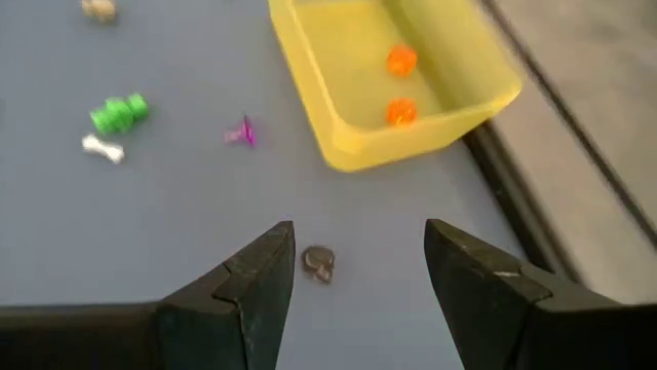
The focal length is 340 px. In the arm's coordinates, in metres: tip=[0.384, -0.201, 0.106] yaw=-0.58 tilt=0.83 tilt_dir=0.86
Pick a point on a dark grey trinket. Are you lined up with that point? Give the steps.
Dark grey trinket: at (319, 261)
Where the gripper would land, going straight down: (318, 292)
Error right in the image ≈ -0.001 m
Error up in the image ≈ 0.017 m
Image right, in the arm's axes = (cos(yaw), sin(yaw)) = (cos(-0.58), sin(-0.58)) = (0.836, -0.548)
Image up, in the arm's axes = (-sin(yaw), cos(yaw)) = (0.548, 0.836)
Move = error right × image right + error up × image up = -0.001 × (0.836, -0.548) + 0.017 × (0.548, 0.836) = (0.008, 0.015) m
New position = tip + move = (0.384, -0.201) + (0.008, 0.015) = (0.392, -0.186) m
Distance to move = √(0.008² + 0.015²) = 0.017 m
Lined up (within 0.02 m)? 0.017 < 0.02, so yes
